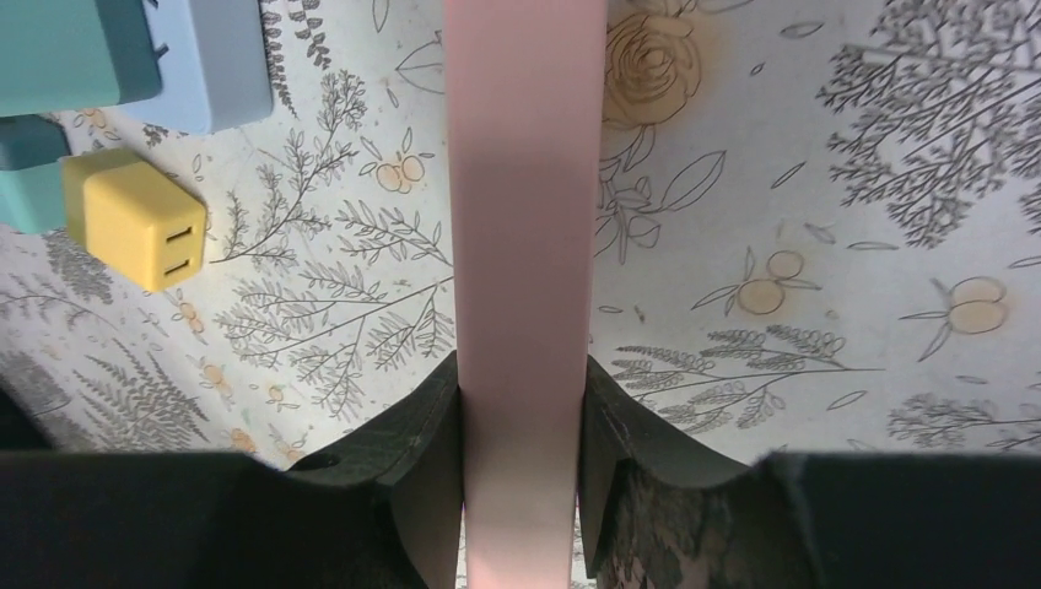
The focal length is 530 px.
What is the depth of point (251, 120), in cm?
17.5
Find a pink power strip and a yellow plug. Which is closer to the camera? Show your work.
Pink power strip: pixel (522, 43), depth ≈ 8.6 cm
Yellow plug: pixel (135, 217), depth ≈ 19.6 cm
Comparison: 8.6 < 19.6
Closer: pink power strip
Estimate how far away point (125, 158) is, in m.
0.21
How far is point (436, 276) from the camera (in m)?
0.18
